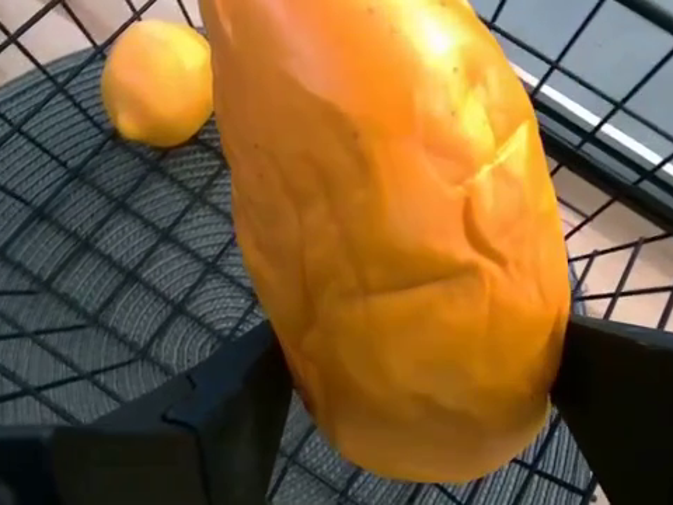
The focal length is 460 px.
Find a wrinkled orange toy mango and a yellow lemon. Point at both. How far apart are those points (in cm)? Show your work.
Wrinkled orange toy mango: at (396, 211), depth ≈ 6.7 cm
Yellow lemon: at (156, 76), depth ≈ 21.1 cm
Gap in the image plane ≈ 13.0 cm
Depth gap = 21.1 - 6.7 = 14.4 cm
Distance = √(gap in the image plane² + depth gap²) = √(13.0² + 14.4²) = 19.4 cm
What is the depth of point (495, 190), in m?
0.07
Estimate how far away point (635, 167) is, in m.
0.26
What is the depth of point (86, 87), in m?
0.25
